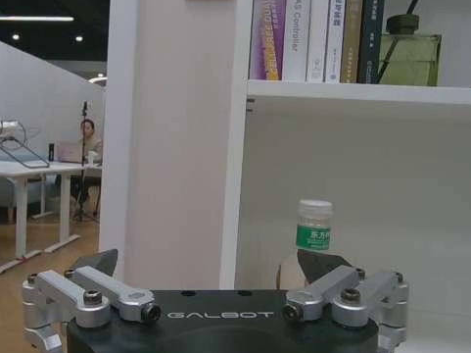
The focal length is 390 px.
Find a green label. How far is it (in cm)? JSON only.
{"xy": [314, 238], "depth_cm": 46.5}
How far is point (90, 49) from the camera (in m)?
6.472
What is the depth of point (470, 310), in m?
0.652
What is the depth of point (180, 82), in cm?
71.7
